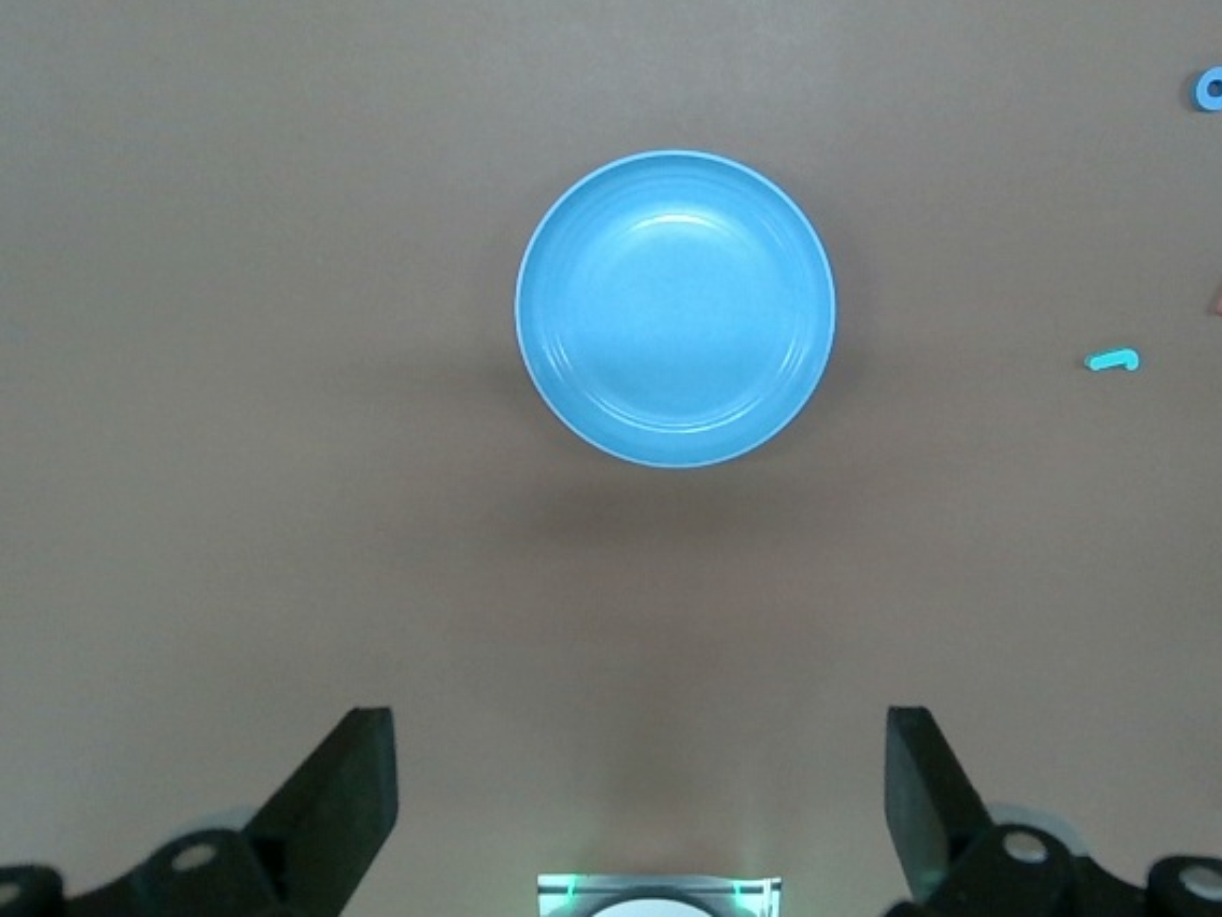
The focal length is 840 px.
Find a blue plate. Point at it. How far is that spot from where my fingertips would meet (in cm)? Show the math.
Where the fingertips would meet: at (642, 725), depth ≈ 16.4 cm
Blue plate: at (676, 302), depth ≈ 53.4 cm
Ahead = object depth − fingertip depth = 53.4 − 16.4 = 37.0 cm
Right of the fingertips ≈ -0.2 cm
Down from the fingertips ≈ -13.1 cm
Distance = √(ahead² + right² + down²) = √(37.0² + (-0.2)² + (-13.1)²) = 39.3 cm
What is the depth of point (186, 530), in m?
0.571
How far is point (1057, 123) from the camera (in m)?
0.512
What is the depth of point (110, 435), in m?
0.552
